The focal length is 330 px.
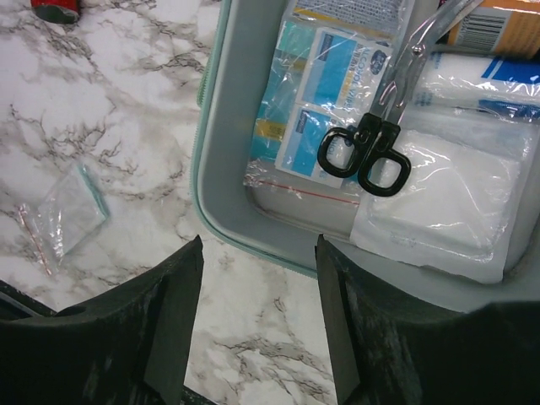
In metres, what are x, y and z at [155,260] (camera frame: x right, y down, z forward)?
(-0.117, 0.056, 0.332)

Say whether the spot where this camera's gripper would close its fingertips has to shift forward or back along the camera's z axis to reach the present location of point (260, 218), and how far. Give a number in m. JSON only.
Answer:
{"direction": "forward", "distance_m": 0.107}

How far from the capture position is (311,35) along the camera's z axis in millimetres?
222

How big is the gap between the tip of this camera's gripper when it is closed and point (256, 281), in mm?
154

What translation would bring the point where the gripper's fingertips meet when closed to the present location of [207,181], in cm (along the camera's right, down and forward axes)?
(-3.6, -3.4, 6.6)

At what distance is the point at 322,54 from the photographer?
0.715ft

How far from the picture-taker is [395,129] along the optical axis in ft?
0.68

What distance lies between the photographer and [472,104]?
8.03 inches

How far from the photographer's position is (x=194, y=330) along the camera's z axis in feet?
1.06

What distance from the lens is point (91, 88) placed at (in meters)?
0.34

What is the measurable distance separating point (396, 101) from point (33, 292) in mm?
453

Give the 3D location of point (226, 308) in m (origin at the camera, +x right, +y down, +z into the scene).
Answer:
(-0.043, 0.097, 0.308)

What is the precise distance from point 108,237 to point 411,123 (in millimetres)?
311

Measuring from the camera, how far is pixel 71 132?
35.7cm

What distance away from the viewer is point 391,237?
23.8cm

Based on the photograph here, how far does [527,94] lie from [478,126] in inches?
1.20

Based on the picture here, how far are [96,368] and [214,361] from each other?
28.5 centimetres

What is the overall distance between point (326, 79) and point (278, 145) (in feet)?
0.19

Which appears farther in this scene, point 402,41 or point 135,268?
point 135,268

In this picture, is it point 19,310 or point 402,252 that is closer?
point 402,252

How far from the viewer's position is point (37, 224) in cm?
38.8

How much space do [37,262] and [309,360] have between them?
0.34m

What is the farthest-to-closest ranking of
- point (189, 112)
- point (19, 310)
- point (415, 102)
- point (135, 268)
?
point (19, 310), point (135, 268), point (189, 112), point (415, 102)

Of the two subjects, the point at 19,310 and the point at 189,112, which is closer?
the point at 189,112

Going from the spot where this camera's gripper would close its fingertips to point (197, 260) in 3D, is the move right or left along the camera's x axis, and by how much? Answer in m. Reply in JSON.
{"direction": "left", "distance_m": 0.025}

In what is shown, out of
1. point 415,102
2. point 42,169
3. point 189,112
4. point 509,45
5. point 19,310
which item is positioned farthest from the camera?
point 19,310

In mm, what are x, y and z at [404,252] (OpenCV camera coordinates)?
(94, 34, 235)
